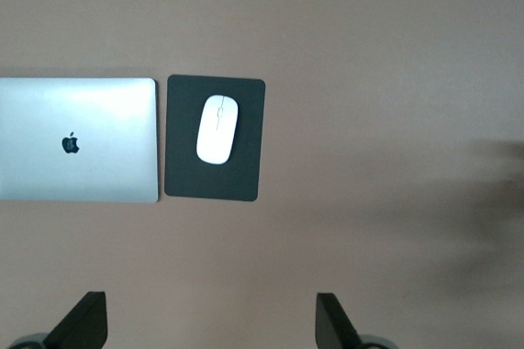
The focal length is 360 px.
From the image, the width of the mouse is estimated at 5.9 cm.
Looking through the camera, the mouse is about 58.1 cm away.
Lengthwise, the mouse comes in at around 11.2 cm.
